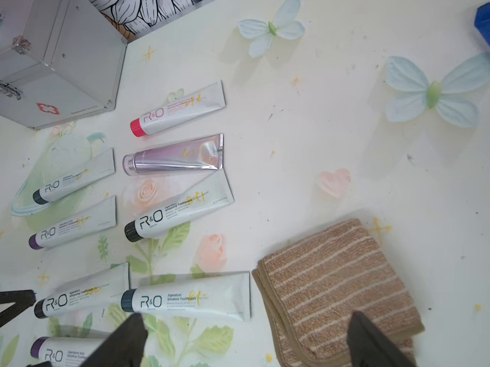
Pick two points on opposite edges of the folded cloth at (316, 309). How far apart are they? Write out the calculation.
True size ≈ 13.7 cm
Endpoints: (269, 324), (403, 284)
Size in the image = √((403 − 269)² + (324 − 284)²) = 140 px
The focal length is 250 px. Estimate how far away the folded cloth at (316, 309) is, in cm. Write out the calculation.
Distance from the camera = focal length × true size / size in the image = 250 × 13.7 / 140 = 24.5 cm
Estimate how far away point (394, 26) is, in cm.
32.0
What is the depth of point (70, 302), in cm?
38.4
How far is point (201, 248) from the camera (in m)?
0.332
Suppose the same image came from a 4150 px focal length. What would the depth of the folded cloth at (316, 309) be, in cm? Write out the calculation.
Distance from the camera = focal length × true size / size in the image = 4150 × 13.7 / 140 = 406.1 cm
